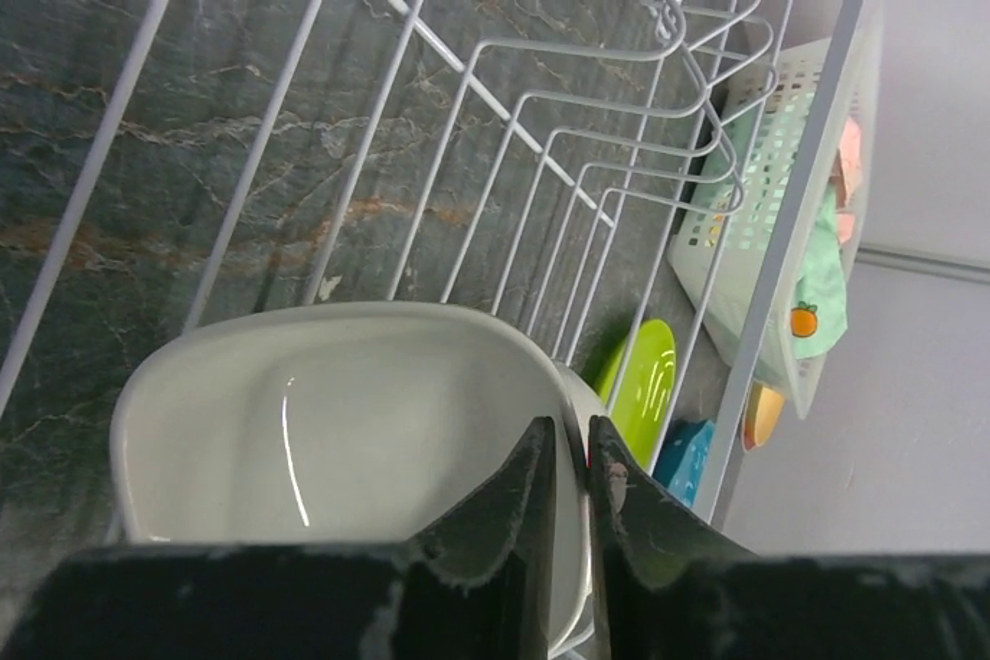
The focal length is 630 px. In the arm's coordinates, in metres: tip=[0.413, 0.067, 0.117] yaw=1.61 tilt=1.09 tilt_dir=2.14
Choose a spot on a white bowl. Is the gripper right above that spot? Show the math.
White bowl: at (314, 421)
Spot straight below the gripper: (390, 370)
Offset right in the image ≈ -0.015 m
Offset up in the image ≈ -0.015 m
Image right, in the arm's axes = (cos(yaw), sin(yaw)) = (cos(1.61), sin(1.61)) = (-0.039, 0.999)
Image up, in the arm's axes = (-sin(yaw), cos(yaw)) = (-0.999, -0.039)
Move = offset right × image right + offset up × image up = -0.015 × (-0.039, 0.999) + (-0.015) × (-0.999, -0.039) = (0.016, -0.014) m
New position = tip + move = (0.413, 0.067) + (0.016, -0.014) = (0.429, 0.053) m
Distance to move = √(0.016² + (-0.014)²) = 0.021 m
Lined up (within 0.02 m)? 0.021 ≥ 0.02, so no
